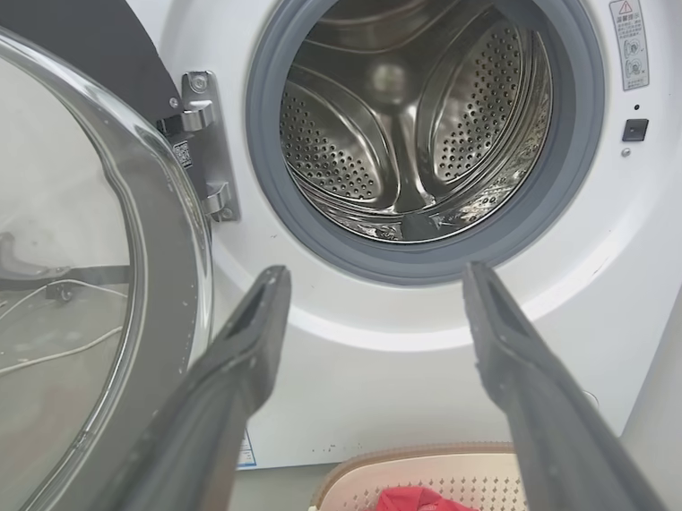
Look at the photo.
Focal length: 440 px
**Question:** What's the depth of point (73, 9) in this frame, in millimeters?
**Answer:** Roughly 264mm.

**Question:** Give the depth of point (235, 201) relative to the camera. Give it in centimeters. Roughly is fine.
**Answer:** Approximately 45cm.

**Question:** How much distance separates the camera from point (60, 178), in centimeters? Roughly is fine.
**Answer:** Close to 26cm.

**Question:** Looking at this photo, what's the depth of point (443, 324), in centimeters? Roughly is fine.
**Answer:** Approximately 52cm.

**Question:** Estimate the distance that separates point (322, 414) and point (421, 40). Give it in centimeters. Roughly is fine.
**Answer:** Looks like 60cm.

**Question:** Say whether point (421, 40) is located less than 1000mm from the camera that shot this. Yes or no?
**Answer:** Yes.

